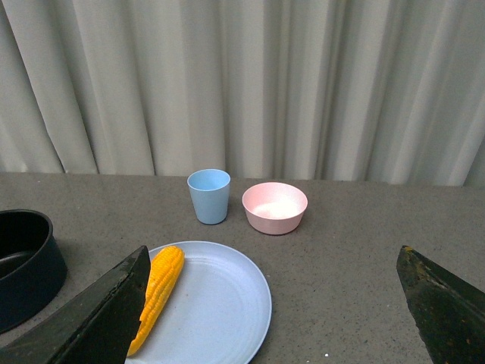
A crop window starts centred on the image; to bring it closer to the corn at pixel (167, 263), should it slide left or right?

left

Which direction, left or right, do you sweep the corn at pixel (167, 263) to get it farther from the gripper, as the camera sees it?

left

